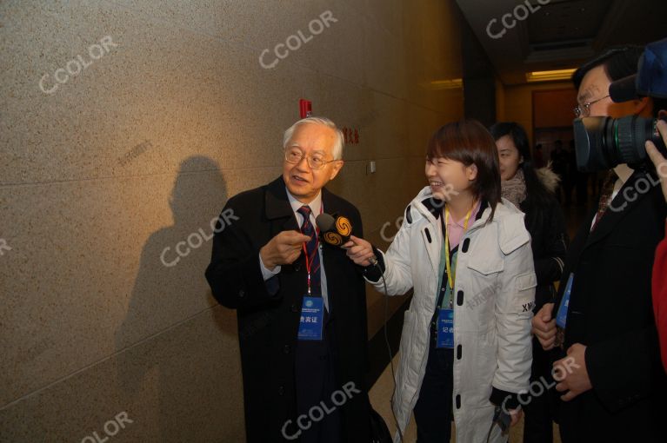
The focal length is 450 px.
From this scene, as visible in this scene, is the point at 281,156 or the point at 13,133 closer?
the point at 13,133

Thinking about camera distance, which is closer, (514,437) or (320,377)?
(320,377)

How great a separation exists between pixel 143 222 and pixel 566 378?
151cm

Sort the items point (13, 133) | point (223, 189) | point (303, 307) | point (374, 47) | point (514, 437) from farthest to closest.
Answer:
point (374, 47), point (514, 437), point (223, 189), point (303, 307), point (13, 133)

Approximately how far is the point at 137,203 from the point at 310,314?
770mm

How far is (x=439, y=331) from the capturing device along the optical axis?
5.49 feet

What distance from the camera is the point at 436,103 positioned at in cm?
661

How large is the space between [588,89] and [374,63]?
9.83ft

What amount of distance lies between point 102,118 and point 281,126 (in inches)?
46.2

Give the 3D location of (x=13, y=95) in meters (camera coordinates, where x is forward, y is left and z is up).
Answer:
(1.27, 0.89, 0.35)

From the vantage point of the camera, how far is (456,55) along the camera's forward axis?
8070 millimetres

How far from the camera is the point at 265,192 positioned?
1644 mm

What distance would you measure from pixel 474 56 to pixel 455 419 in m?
9.69

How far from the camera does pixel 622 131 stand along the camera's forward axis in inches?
38.1

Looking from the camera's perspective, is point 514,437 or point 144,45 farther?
point 514,437

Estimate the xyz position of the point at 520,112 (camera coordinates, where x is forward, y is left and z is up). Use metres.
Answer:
(16.48, -6.79, 3.96)

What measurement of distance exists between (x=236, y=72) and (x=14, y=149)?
3.84 feet

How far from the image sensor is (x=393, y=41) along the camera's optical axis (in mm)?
4707

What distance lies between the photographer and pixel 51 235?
1.37 m

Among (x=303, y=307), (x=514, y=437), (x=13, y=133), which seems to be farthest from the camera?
(x=514, y=437)

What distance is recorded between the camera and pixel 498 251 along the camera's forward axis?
1620mm

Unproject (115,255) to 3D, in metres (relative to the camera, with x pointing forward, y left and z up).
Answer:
(1.59, 0.77, -0.12)

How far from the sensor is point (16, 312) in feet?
4.17
